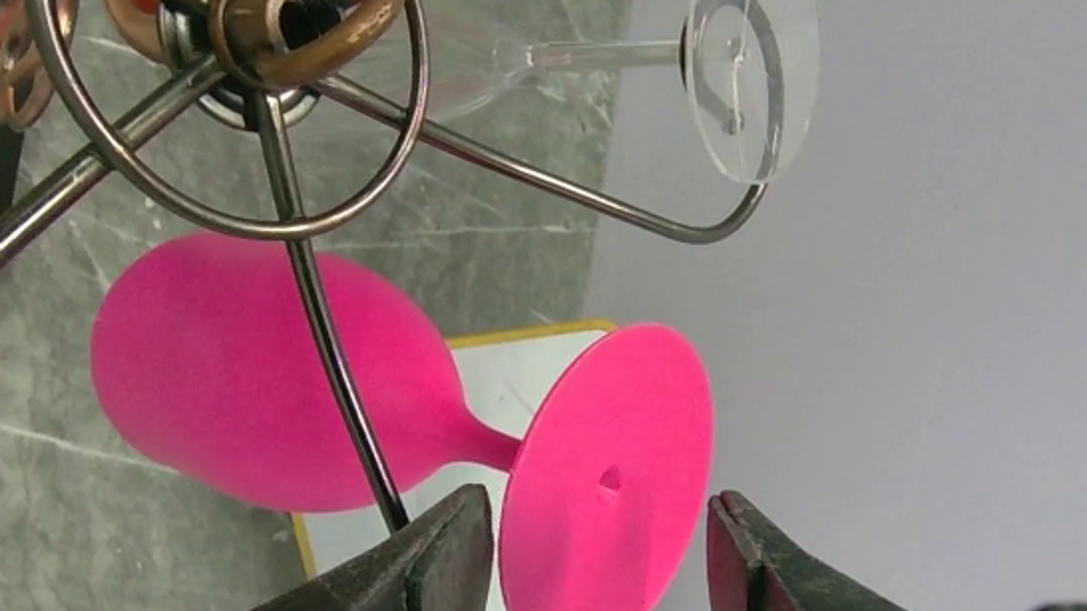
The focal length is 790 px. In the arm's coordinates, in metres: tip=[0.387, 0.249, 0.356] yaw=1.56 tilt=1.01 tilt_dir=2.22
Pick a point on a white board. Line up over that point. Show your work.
White board: pixel (508, 373)
Where the gripper would land: (564, 479)
Error right in the picture ~ 0.203 m, after correcting for the viewing angle (in raw pixels, the point is left of the landing spot)
Error up in the picture ~ -0.071 m, after correcting for the viewing angle (in raw pixels, the point is above the landing spot)
Picture right, in the arm's axes = (cos(yaw), sin(yaw)) = (cos(1.56), sin(1.56)) = (0.011, 1.000)
Picture up, in the arm's axes = (-sin(yaw), cos(yaw)) = (-1.000, 0.011)
Move = error right * picture right + error up * picture up = 0.203 * (0.011, 1.000) + (-0.071) * (-1.000, 0.011) = (0.073, 0.202) m
New position = tip + move = (0.387, 0.249) + (0.073, 0.202) = (0.460, 0.451) m
Distance to move = sqrt(0.073**2 + 0.202**2) = 0.215 m
Lined up already (within 0.02 m)? 0.215 >= 0.02, so no
